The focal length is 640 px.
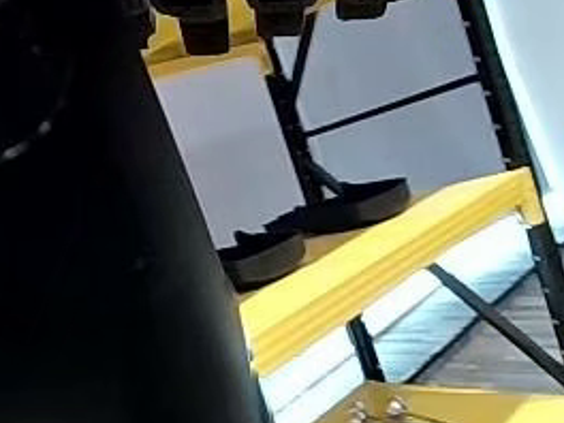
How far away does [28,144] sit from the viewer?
0.168ft

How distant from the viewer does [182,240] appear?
64 mm

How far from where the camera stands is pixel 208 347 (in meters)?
0.07

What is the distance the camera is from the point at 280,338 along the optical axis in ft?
2.03

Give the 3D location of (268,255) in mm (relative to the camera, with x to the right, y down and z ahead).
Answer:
(-20, 51, 777)

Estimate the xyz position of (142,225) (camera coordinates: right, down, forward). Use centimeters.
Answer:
(-1.3, 0.1, 5.9)

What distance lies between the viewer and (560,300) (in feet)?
3.30

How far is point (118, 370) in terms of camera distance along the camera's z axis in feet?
0.20

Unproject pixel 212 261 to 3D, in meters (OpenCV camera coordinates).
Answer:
(-0.008, 0.005, 0.070)

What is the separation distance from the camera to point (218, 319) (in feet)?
0.23

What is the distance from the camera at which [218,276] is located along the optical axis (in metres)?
0.07

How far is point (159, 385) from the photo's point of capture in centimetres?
6.4
